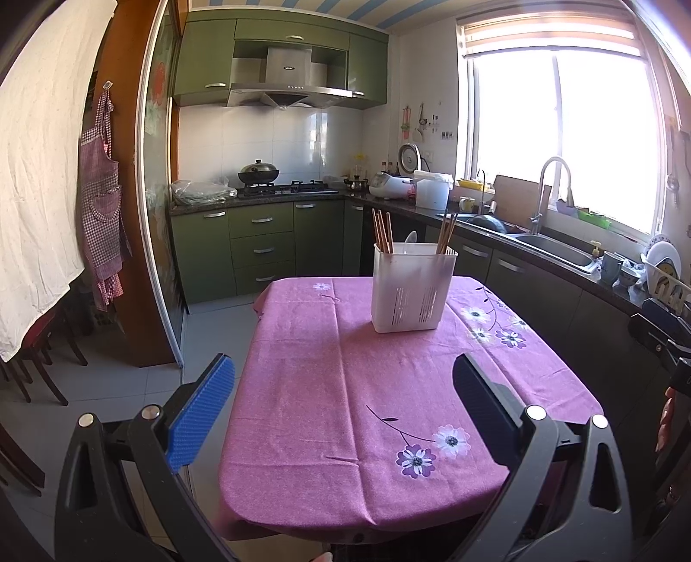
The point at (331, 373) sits 15.2 inches from the camera.
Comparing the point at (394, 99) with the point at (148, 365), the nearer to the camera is the point at (148, 365).
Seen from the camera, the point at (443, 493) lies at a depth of 8.1 inches.
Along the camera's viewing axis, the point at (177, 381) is 45.6 inches out.
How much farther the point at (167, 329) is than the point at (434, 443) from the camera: 34.6 inches.
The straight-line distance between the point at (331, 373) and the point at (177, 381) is 48.4 inches.
